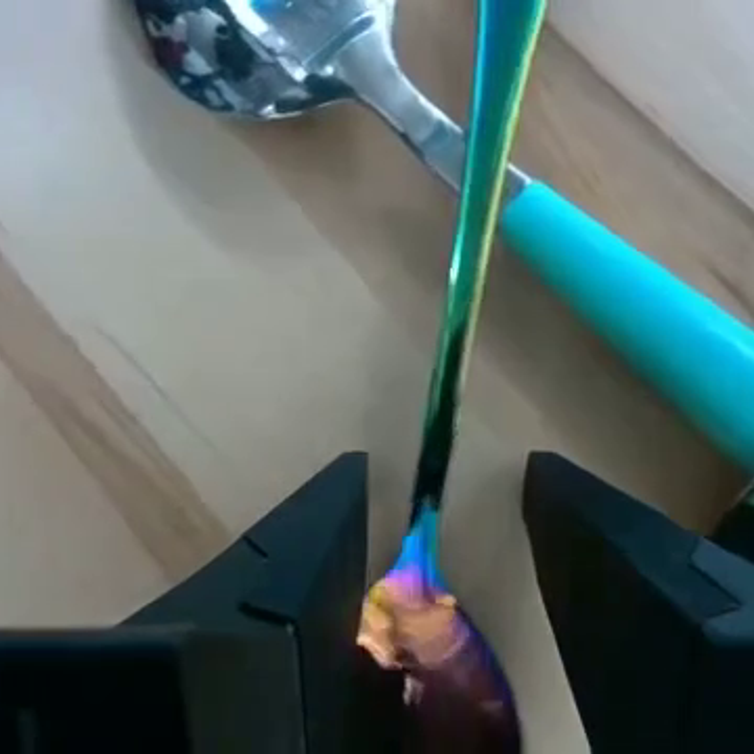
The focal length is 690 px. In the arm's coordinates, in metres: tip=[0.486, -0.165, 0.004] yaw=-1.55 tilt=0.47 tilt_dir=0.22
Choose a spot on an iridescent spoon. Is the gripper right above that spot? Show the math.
Iridescent spoon: pixel (453, 315)
Going straight down, the gripper lands at: (467, 490)
Offset right in the image ≈ -0.001 m
Offset up in the image ≈ 0.027 m
Image right, in the arm's axes = (cos(yaw), sin(yaw)) = (cos(-1.55), sin(-1.55)) = (0.021, -1.000)
Image up, in the arm's axes = (-sin(yaw), cos(yaw)) = (1.000, 0.021)
Move = offset right · image right + offset up · image up = -0.001 · (0.021, -1.000) + 0.027 · (1.000, 0.021) = (0.027, 0.002) m
Goal = tip + move = (0.486, -0.165) + (0.027, 0.002) = (0.513, -0.163) m
Length of the move = √(0.027² + 0.002²) = 0.027 m
Lined up (within 0.02 m)? 0.027 ≥ 0.02, so no
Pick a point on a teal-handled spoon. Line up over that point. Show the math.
Teal-handled spoon: pixel (633, 315)
Going straight down, the gripper lands at: (467, 490)
Offset right in the image ≈ 0.025 m
Offset up in the image ≈ 0.026 m
Image right, in the arm's axes = (cos(yaw), sin(yaw)) = (cos(-1.55), sin(-1.55)) = (0.021, -1.000)
Image up, in the arm's axes = (-sin(yaw), cos(yaw)) = (1.000, 0.021)
Move = offset right · image right + offset up · image up = 0.025 · (0.021, -1.000) + 0.026 · (1.000, 0.021) = (0.027, -0.024) m
Goal = tip + move = (0.486, -0.165) + (0.027, -0.024) = (0.513, -0.189) m
Length of the move = √(0.027² + (-0.024)²) = 0.036 m
Lined up already (within 0.02 m)? 0.036 ≥ 0.02, so no
